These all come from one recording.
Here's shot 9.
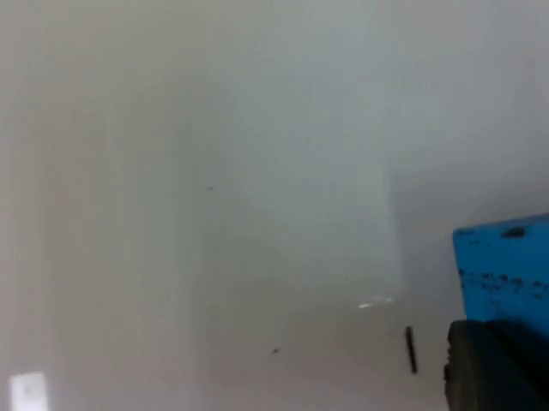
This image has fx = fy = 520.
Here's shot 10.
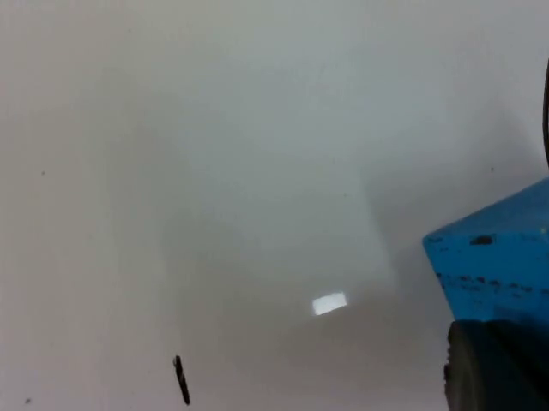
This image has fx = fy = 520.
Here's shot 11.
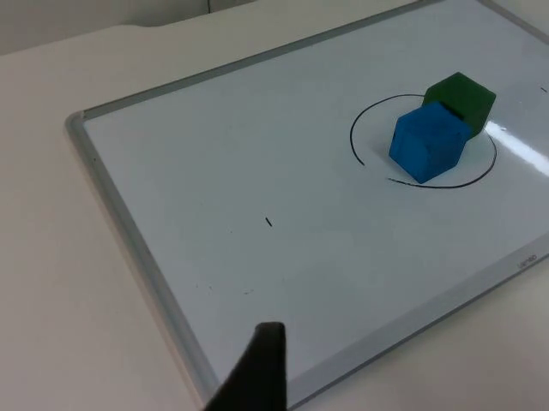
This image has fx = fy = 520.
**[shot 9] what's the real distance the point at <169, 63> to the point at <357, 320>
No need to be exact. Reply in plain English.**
About 3 in.

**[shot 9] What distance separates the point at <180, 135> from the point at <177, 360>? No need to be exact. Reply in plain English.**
About 2 in.

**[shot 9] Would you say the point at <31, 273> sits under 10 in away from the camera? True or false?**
True.

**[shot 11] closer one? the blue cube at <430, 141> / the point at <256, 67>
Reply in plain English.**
The blue cube at <430, 141> sits closer.

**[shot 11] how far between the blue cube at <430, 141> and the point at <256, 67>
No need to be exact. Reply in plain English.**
They're about 10 in apart.

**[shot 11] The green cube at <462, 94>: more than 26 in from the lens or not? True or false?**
False.

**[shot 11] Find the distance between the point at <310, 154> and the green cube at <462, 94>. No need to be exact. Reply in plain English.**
Straight line: 6 in.

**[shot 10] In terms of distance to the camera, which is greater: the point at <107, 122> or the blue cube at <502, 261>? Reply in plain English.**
Probably the point at <107, 122>.

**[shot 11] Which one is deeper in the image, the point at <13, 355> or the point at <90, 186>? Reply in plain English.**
The point at <90, 186>, by depth.

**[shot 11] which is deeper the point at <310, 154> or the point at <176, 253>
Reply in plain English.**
The point at <310, 154> is further away.

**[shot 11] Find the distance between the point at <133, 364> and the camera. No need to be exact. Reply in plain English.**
Its depth is about 16 in.

